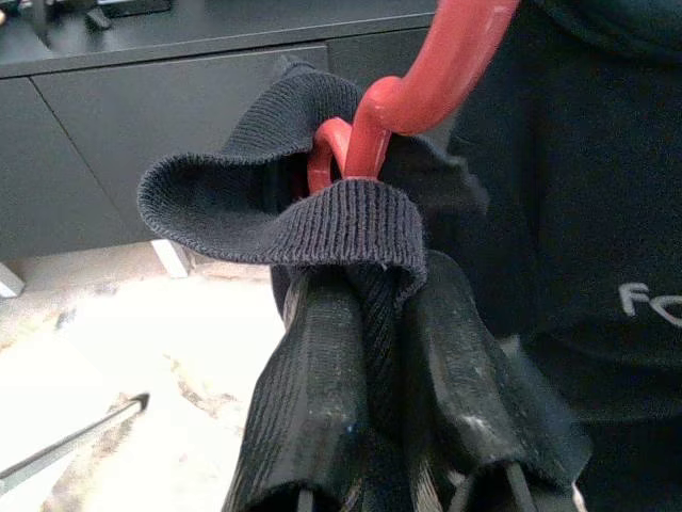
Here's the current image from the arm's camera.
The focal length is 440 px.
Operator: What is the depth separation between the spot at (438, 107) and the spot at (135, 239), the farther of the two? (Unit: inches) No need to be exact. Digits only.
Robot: 28
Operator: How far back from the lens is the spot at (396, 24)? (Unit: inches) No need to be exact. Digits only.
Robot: 21
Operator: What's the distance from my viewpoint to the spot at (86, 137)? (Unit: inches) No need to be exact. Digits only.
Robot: 24
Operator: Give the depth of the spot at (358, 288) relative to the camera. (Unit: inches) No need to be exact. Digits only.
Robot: 3
